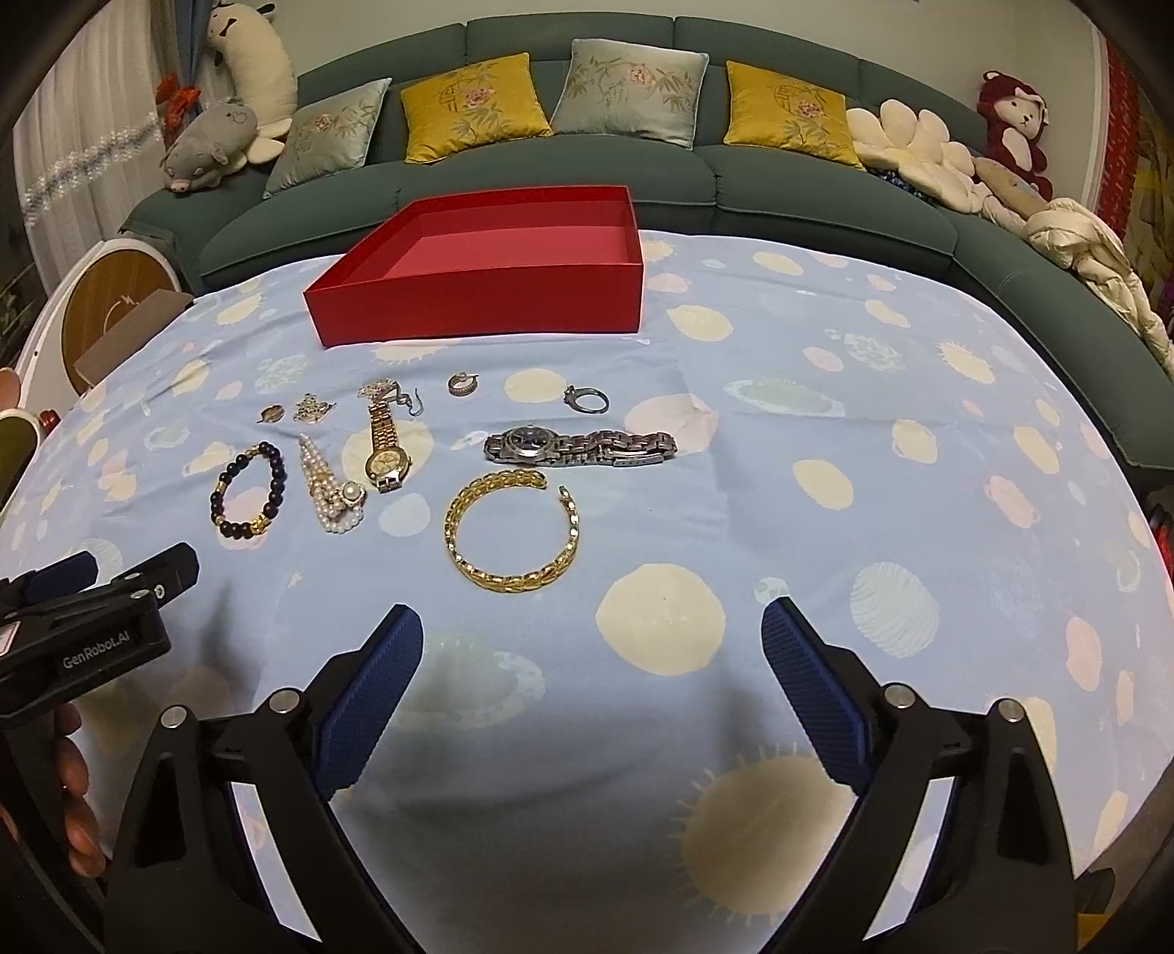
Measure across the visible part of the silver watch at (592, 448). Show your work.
Physical span ≈ 9.2 cm
Opposite edges: (485, 443), (675, 453)
Span in the image = √((675 - 485)² + (453 - 443)²) = 190 px
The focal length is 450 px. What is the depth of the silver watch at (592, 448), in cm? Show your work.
Depth = focal length × physical span / span in the image = 450 × 9.2 / 190 = 21.8 cm
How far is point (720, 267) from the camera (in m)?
0.365
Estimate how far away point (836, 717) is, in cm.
6.8
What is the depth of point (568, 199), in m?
0.417
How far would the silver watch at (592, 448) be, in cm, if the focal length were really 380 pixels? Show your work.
Depth = focal length × physical span / span in the image = 380 × 9.2 / 190 = 18.4 cm
